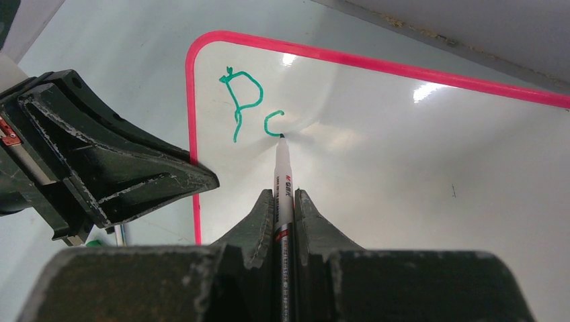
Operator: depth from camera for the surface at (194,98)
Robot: 19.2 centimetres
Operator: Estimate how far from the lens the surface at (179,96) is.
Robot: 42.2 centimetres
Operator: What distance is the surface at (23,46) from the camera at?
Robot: 45.5 centimetres
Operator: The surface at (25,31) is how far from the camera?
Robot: 46.2 centimetres
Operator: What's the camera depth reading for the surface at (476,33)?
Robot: 40.1 centimetres
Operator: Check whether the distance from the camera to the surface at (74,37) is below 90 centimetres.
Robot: Yes
